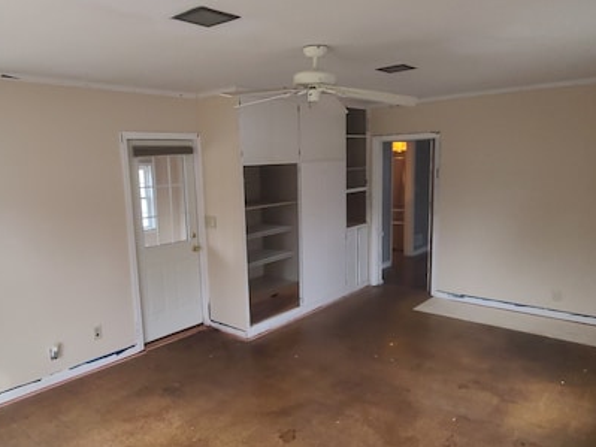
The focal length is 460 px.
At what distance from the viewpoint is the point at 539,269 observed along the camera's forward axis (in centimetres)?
523

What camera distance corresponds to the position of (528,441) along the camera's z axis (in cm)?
305

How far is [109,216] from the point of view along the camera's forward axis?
410 cm

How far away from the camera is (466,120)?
5508mm

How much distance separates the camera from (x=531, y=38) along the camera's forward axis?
2.95 meters

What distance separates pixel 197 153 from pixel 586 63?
3509 mm

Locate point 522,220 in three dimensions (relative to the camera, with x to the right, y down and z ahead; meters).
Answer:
(2.44, -0.03, 5.27)

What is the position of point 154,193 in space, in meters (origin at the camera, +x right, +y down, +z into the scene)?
(-1.45, -0.30, 4.57)

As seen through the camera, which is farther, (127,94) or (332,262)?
(332,262)

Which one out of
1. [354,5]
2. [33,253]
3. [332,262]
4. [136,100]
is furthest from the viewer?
[332,262]

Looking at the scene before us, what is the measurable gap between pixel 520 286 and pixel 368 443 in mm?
3196

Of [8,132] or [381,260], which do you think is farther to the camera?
[381,260]

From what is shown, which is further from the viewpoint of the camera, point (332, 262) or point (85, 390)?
point (332, 262)

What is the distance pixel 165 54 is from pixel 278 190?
2794mm

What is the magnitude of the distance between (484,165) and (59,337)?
475cm

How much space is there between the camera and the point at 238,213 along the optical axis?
15.3 ft

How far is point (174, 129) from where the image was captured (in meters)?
4.59

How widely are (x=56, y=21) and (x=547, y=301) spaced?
5.26 metres

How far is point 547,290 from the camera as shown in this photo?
5220 mm

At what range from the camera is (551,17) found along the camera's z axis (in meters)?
2.52

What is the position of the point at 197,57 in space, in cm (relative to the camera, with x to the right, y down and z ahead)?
(-68, -111, 310)

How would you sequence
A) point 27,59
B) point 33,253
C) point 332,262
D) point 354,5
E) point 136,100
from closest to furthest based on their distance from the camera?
point 354,5 < point 27,59 < point 33,253 < point 136,100 < point 332,262

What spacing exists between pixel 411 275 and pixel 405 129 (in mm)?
2255
